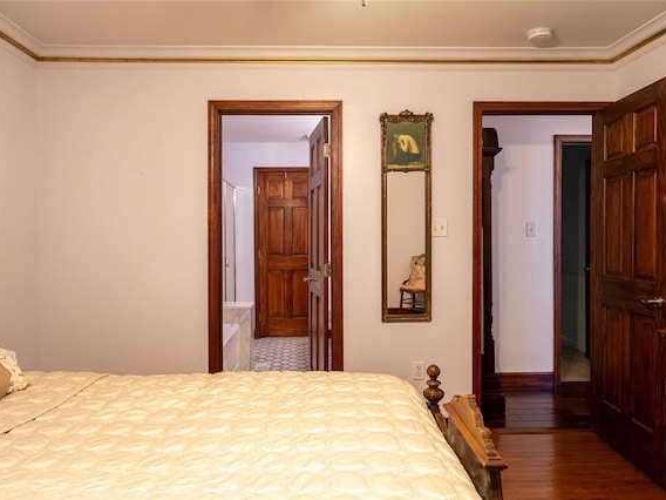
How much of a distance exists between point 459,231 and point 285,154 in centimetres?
365

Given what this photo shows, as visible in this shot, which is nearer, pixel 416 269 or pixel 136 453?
pixel 136 453

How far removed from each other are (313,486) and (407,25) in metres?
2.47

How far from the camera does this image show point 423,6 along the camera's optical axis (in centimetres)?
260

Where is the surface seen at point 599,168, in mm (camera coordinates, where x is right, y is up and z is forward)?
(1667, 509, 3213)

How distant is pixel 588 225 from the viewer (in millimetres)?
5568

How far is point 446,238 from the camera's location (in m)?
3.30

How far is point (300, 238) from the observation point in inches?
260

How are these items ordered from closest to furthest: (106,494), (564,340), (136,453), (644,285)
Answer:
(106,494)
(136,453)
(644,285)
(564,340)

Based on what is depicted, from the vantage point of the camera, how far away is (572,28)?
9.52 feet

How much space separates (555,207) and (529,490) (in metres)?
2.48

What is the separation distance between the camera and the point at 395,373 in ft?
10.9

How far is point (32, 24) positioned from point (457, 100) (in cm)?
251

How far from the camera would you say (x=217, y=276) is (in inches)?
128

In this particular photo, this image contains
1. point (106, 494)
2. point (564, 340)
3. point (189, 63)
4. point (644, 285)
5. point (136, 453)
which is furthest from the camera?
point (564, 340)

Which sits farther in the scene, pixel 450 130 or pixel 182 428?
pixel 450 130

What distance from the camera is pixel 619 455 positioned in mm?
3004

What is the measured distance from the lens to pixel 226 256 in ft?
19.0

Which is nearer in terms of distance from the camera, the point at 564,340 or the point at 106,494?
the point at 106,494

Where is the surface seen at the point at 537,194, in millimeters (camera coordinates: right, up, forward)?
(1719, 468, 4320)

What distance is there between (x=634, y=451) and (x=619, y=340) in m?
0.60

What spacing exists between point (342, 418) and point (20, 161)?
2.58 m

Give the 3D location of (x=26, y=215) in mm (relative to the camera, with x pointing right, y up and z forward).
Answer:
(-1860, 210, 3125)
